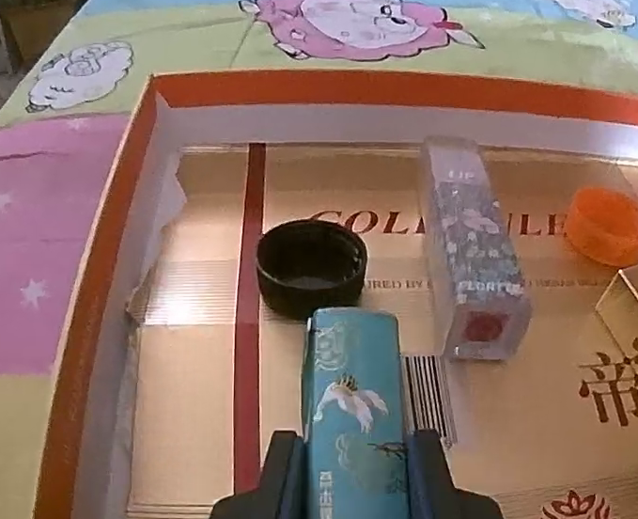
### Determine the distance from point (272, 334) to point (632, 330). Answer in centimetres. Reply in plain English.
Approximately 9.9 cm.

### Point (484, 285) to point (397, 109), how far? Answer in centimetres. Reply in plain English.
It comes to 9.1 cm.

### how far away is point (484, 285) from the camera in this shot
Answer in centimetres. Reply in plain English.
That's 13.6 cm.

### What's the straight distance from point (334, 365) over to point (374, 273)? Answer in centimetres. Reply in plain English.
~4.5 cm

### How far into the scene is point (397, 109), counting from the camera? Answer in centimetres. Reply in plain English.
About 20.3 cm from the camera.

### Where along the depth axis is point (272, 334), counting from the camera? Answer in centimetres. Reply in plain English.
14.9 cm from the camera.

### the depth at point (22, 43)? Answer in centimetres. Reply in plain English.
The depth is 150.0 cm.

